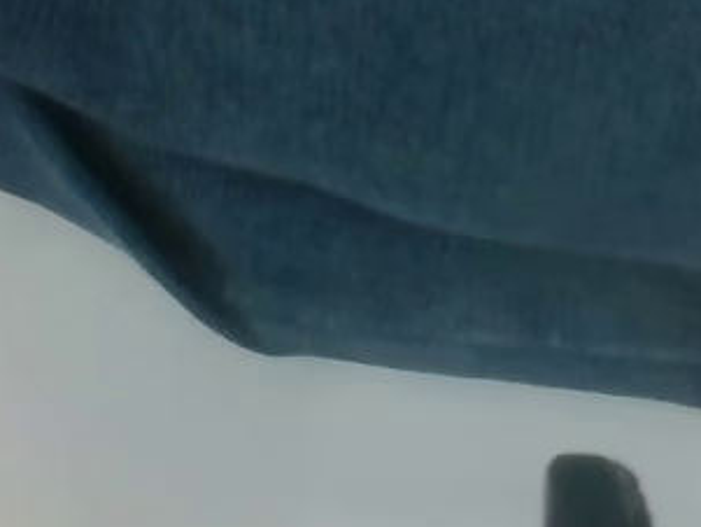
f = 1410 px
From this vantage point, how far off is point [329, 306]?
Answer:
24.6cm
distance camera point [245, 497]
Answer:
25.9cm
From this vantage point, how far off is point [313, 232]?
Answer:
24.2cm
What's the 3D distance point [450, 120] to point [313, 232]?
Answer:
4.2cm
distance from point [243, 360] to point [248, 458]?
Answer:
1.7cm
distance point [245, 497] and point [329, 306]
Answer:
4.0cm
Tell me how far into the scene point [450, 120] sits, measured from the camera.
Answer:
21.0cm
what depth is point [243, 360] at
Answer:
25.8cm
